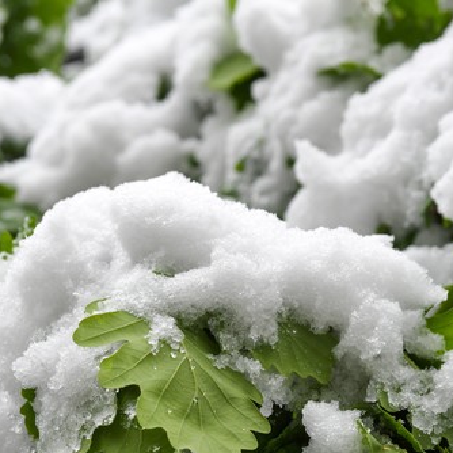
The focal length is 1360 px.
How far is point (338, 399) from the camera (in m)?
0.622
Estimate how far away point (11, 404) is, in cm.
62.8
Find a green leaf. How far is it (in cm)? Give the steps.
Pixel: (178, 387)
Opposite edges: (84, 319), (255, 442)
Apparent span = sqrt((255 - 84)^2 + (442 - 319)^2) = 211 px
Actual span: about 9.0 cm
Distance = focal length * actual span / apparent span = 1360 * 9.0 / 211 = 58.0 cm
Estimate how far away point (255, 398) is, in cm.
59.0
